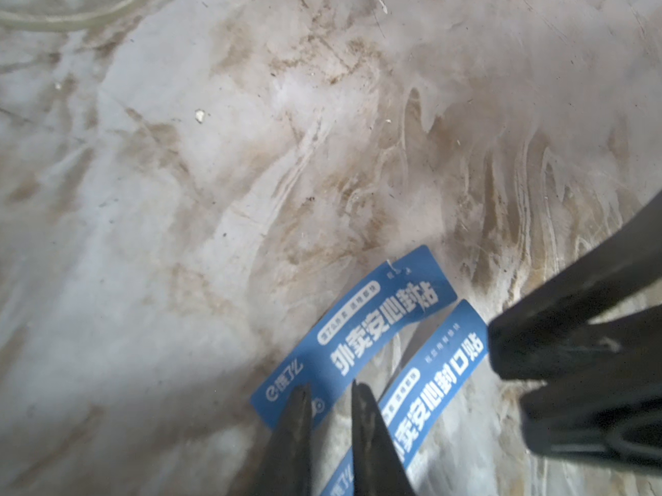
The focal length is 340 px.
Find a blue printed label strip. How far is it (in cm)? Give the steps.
Position in the image: (405, 291)
Opposite edges: (264, 420), (437, 264)
Apparent span = √((437 − 264)² + (420 − 264)²) = 233 px
Physical span ≈ 7.7 cm
Depth = focal length × physical span ÷ apparent span = 340 × 7.7 ÷ 233 = 11.2 cm
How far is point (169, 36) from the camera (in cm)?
11.1
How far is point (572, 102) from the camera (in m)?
0.227
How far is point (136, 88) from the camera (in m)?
0.102
